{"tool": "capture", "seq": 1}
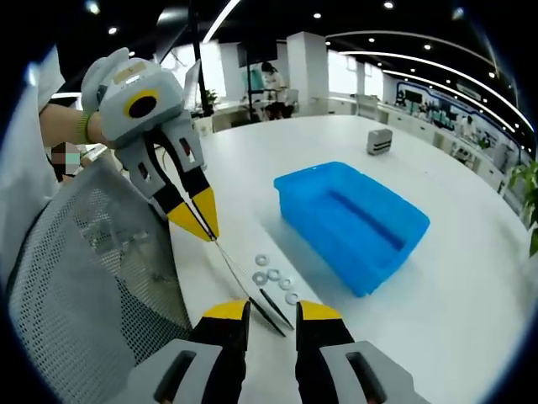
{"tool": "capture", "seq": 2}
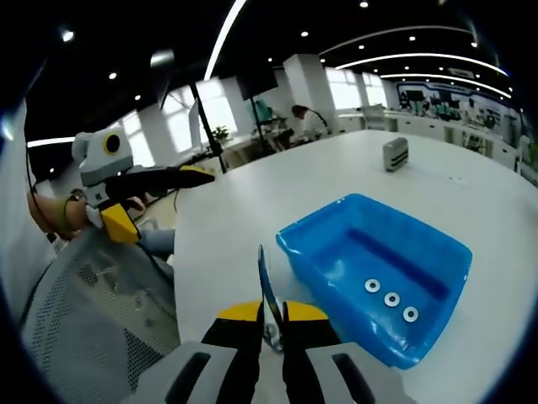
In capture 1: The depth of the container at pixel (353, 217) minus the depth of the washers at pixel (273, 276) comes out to 54mm.
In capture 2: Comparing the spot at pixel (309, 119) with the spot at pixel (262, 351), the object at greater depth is the spot at pixel (309, 119).
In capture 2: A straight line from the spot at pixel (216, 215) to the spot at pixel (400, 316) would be 371mm long.
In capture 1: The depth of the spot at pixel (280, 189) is 206mm.
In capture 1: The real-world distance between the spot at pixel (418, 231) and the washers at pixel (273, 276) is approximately 162mm.
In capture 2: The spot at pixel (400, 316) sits 107mm from the camera.
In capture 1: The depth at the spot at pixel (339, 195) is 260mm.
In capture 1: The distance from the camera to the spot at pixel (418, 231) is 139mm.
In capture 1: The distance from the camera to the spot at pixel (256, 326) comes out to 135mm.
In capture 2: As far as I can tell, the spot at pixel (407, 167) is 351mm from the camera.
